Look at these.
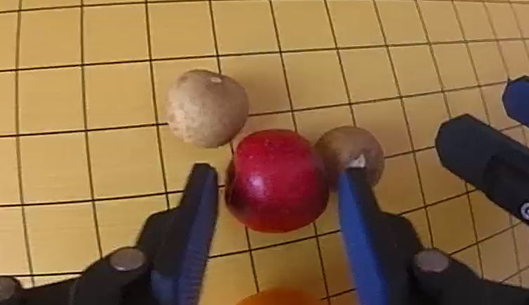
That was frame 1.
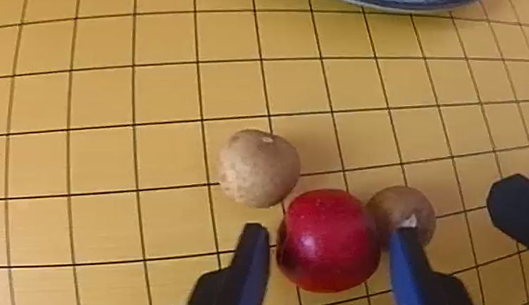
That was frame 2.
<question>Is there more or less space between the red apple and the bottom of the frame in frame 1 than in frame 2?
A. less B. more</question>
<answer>B. more</answer>
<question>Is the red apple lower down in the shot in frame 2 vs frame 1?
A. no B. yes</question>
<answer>B. yes</answer>
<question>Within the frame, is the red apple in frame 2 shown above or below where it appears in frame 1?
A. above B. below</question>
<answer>B. below</answer>
